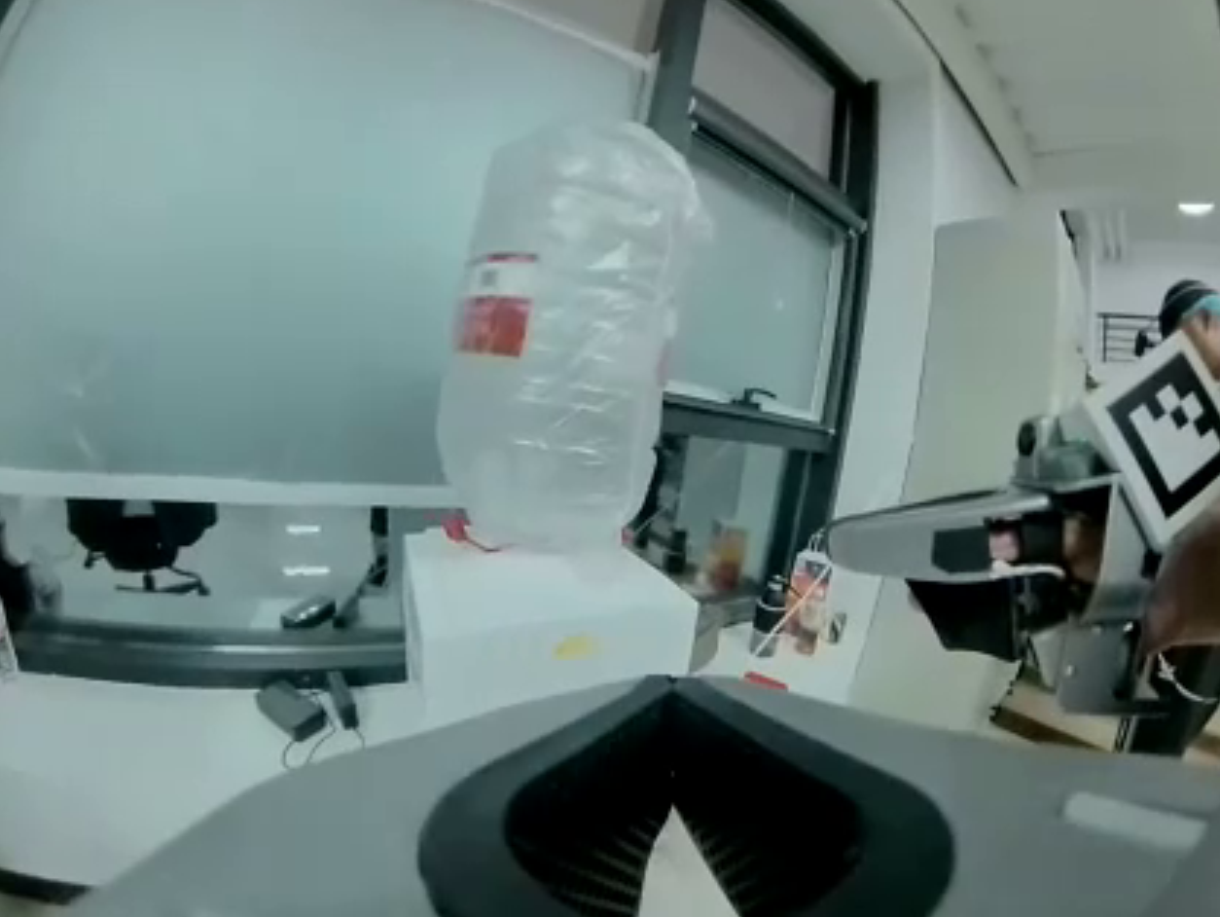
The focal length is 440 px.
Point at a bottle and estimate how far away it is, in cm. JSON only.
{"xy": [588, 226], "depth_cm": 37.6}
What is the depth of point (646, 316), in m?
0.436
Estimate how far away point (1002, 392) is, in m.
1.125
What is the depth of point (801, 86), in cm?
136.6
